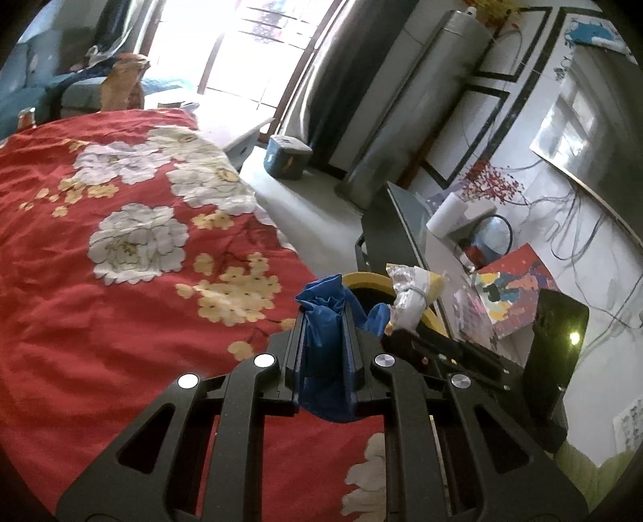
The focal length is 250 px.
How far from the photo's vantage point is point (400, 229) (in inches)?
37.92

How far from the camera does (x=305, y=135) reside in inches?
68.04

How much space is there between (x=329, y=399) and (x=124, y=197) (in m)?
0.29

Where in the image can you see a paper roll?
(446, 213)

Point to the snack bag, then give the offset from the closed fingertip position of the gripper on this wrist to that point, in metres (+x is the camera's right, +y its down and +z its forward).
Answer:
[410, 297], offset (0.077, 0.001, 0.071)

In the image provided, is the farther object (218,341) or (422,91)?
(422,91)

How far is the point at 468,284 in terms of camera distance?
2.585 ft

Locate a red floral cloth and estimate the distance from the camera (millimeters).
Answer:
(121, 241), 181 millimeters

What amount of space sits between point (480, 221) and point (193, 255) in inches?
46.75

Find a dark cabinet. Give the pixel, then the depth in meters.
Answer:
[398, 225], 0.990 meters

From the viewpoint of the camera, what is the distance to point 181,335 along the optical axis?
16.1cm

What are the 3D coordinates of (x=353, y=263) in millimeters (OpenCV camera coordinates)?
(175, 40, 1340)

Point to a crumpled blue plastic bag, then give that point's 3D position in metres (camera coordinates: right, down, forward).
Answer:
[322, 321], at (0.000, 0.031, 0.113)

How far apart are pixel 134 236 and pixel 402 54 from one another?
80.24 inches

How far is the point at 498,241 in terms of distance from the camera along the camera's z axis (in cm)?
87.5

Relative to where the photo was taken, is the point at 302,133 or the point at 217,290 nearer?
the point at 217,290

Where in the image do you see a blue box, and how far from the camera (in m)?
[287,156], 1.559 m

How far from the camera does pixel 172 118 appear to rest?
1.321 feet

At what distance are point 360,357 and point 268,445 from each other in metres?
0.12

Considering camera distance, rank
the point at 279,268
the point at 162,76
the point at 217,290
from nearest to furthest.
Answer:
the point at 217,290, the point at 279,268, the point at 162,76

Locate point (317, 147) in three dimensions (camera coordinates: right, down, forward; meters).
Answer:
(-0.028, -0.860, 1.823)

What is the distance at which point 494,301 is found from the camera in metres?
0.71

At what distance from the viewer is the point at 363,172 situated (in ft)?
5.68
